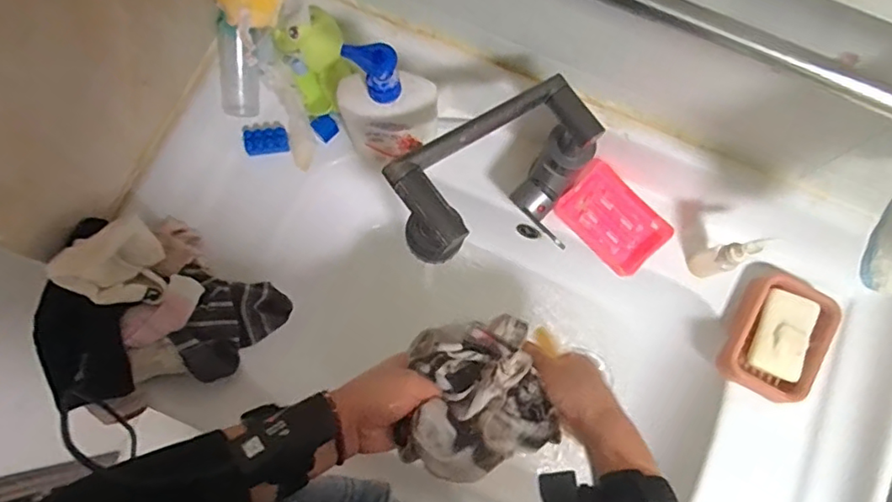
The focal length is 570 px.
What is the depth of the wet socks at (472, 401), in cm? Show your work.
Edges: (473, 321), (473, 482)
Physical size ≈ 14.0 cm
Apparent size = 482 - 321 = 161 px
Depth = focal length · physical size / apparent size = 570 · 14.0 / 161 = 49.6 cm
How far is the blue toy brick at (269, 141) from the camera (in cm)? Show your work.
Edges: (243, 143), (287, 138)
Physical size ≈ 5.1 cm
Apparent size = √((287 - 243)² + (143 - 138)²) = 44 px
Depth = focal length · physical size / apparent size = 570 · 5.1 / 44 = 66.1 cm
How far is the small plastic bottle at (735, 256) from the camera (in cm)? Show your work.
Edges: (687, 264), (774, 240)
Physical size ≈ 9.3 cm
Apparent size = √((774 - 687)² + (264 - 240)²) = 90 px
Depth = focal length · physical size / apparent size = 570 · 9.3 / 90 = 58.9 cm
